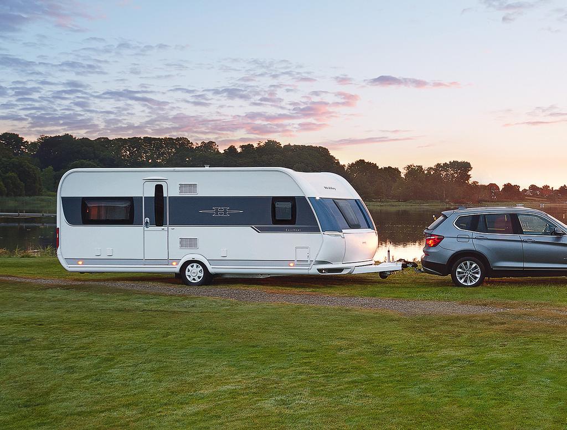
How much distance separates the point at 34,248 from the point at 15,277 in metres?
26.7

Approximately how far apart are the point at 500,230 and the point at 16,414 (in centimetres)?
1123

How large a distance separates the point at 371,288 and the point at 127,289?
17.1ft

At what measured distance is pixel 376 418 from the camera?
5980 mm

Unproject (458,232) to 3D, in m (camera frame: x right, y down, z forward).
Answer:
(3.69, 0.36, 14.97)

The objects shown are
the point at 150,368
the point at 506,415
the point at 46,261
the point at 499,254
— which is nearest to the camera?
the point at 506,415

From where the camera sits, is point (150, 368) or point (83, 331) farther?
point (83, 331)

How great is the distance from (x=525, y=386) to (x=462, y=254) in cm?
827

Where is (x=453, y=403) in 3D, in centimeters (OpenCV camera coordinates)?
(153, 170, 638)

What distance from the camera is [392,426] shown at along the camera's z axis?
5777 mm

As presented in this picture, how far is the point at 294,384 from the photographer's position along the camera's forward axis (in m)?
7.02

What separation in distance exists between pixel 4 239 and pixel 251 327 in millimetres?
45702

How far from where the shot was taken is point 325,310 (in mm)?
11727

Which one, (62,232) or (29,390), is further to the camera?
(62,232)

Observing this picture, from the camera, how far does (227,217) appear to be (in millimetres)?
15383

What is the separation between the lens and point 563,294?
1368 cm

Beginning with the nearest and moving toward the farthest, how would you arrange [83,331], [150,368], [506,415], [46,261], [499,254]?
[506,415]
[150,368]
[83,331]
[499,254]
[46,261]

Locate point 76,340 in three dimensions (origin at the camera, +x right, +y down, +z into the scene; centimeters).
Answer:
(-269, 164, 921)

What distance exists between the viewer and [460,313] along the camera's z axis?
11359 millimetres

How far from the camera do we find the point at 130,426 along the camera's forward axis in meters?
5.85

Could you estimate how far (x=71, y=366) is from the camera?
25.7ft

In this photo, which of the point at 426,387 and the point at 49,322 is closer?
the point at 426,387

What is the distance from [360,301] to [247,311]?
2313mm
